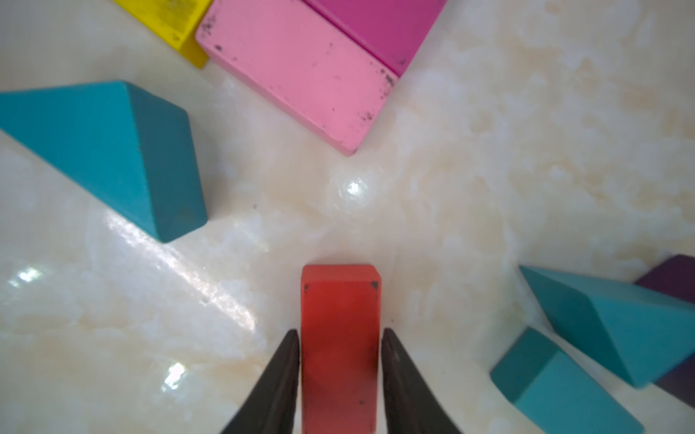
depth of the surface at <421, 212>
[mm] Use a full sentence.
In this image, the depth of the surface at <421, 212> is roughly 104mm.
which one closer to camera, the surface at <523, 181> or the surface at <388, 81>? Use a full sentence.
Between the surface at <523, 181> and the surface at <388, 81>, the one more in the foreground is the surface at <388, 81>.
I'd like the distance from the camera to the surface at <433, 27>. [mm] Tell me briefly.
From the lens, the surface at <433, 27> is about 95mm away.
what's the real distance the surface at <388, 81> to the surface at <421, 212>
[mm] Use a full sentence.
The Euclidean distance from the surface at <388, 81> to the surface at <421, 212> measures 50mm.
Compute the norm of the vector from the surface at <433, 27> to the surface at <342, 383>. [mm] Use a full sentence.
The surface at <342, 383> lies at a distance from the surface at <433, 27> of about 131mm.
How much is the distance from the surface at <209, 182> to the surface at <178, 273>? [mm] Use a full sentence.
The distance of the surface at <209, 182> from the surface at <178, 273> is about 36mm.
